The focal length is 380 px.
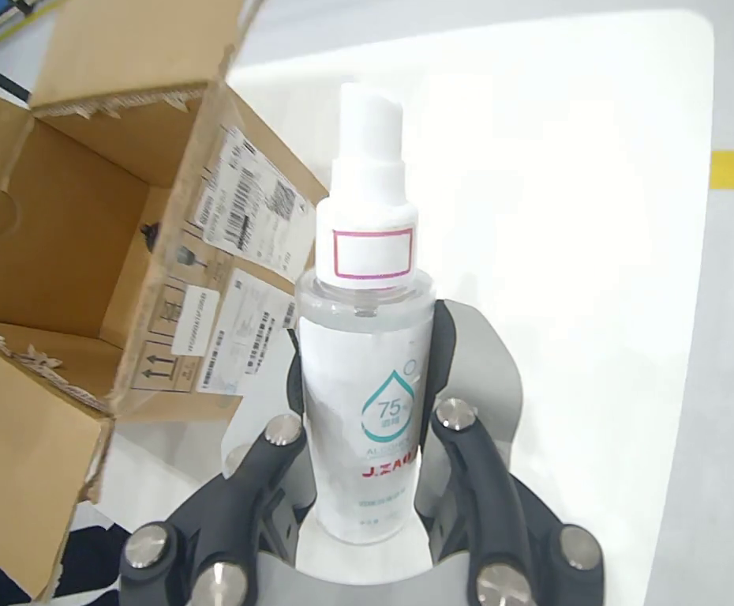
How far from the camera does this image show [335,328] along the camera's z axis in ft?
0.311

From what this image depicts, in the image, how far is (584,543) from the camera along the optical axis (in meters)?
0.064

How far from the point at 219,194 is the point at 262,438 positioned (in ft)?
0.720

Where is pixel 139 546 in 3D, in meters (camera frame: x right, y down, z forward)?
(-0.041, 0.044, 0.069)

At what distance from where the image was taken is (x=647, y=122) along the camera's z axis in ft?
0.922

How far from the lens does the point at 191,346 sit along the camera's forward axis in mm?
270

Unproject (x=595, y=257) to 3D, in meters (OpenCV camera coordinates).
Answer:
(0.173, -0.034, 0.279)

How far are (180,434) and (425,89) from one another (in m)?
0.437

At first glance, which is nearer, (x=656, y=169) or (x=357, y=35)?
(x=656, y=169)

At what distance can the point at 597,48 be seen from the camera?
309mm

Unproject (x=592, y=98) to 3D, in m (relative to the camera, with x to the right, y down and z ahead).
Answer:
(0.188, -0.171, 0.303)

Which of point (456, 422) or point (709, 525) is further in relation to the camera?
point (709, 525)

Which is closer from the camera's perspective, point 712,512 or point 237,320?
point 237,320

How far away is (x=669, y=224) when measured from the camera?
0.262 m

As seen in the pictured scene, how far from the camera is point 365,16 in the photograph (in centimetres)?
132.6

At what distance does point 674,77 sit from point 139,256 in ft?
1.980

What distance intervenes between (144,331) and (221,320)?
63mm

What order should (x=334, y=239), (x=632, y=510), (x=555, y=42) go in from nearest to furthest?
(x=334, y=239)
(x=632, y=510)
(x=555, y=42)

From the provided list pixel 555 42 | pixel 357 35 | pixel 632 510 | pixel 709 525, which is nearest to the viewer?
pixel 632 510

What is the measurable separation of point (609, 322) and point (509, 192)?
5.18 inches

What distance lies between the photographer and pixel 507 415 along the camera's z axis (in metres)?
0.088

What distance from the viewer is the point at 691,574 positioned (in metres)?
0.633

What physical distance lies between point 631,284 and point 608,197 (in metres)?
0.071
